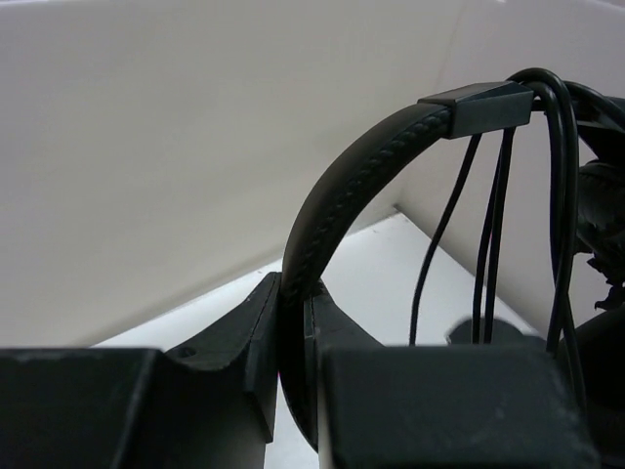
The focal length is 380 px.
Input: How far is the spot at pixel column 325, row 236 away from the spot at pixel column 362, row 304 in cm? A rough figure will do. Spell it out.
Output: seventy-two centimetres
Input: Would you say the spot at pixel column 325, row 236 or the spot at pixel column 161, row 322 is farther from the camera?
Output: the spot at pixel column 161, row 322
Input: dist the spot at pixel column 143, row 90 to the spot at pixel column 161, row 322 in cm? A rough figure will do. Spell it out.
Output: forty-five centimetres
Input: Determine whether the spot at pixel column 144, row 149 is positioned at a distance of less than 34 centimetres from the camera.
Output: nope
Input: What distance separates the spot at pixel column 143, row 90 from the camera in cm? A rough figure will do. Spell it out.
Output: forty-seven centimetres
Input: Is the spot at pixel column 360, row 192 nearer to the camera than the spot at pixel column 396, row 211, or the other way round?
Output: the spot at pixel column 360, row 192
Input: How far does the spot at pixel column 362, row 304 lie from the point of view of this shot in cm? A rough figure will do. Spell it out.
Output: eighty-one centimetres
Input: Find the real distance, not the image one, between the spot at pixel column 396, row 211 and the spot at pixel column 360, row 192. Report lengths in cm. A rough figure will do. Spell it out.
Output: ninety-eight centimetres
